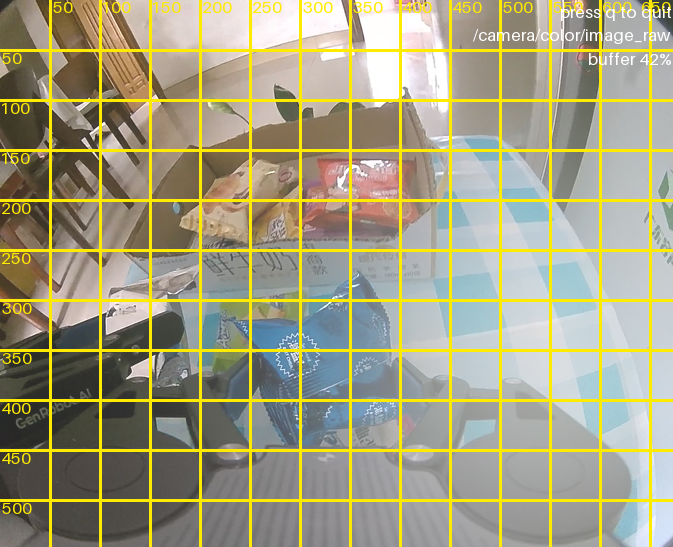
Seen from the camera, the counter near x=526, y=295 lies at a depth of 23.5 centimetres.
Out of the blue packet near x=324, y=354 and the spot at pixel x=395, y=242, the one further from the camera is the spot at pixel x=395, y=242.
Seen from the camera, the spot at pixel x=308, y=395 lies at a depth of 11.9 centimetres.
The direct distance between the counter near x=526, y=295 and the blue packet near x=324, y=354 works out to 20.7 centimetres.
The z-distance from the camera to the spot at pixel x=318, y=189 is 29.7 centimetres.
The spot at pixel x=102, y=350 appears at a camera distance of 10.4 centimetres.
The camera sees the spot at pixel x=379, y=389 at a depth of 12.3 centimetres.
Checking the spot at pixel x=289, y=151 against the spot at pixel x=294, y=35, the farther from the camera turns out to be the spot at pixel x=294, y=35.
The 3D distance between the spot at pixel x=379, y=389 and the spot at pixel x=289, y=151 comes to 33.1 centimetres.
